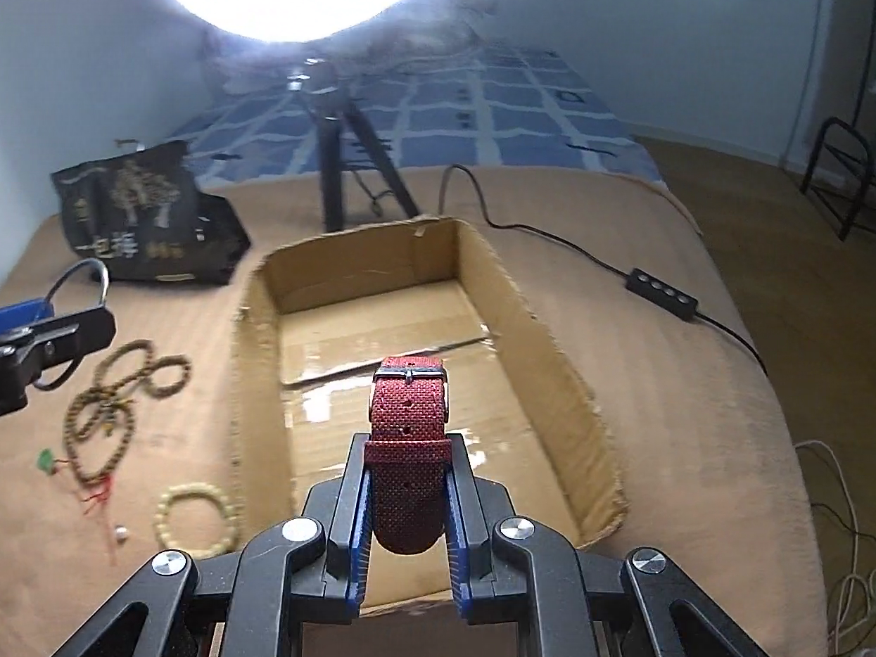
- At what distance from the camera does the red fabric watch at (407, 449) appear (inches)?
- about 3.8 in
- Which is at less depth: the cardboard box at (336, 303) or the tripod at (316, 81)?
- the tripod
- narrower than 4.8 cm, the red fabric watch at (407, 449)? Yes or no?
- yes
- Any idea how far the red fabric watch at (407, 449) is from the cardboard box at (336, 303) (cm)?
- about 27.1 cm
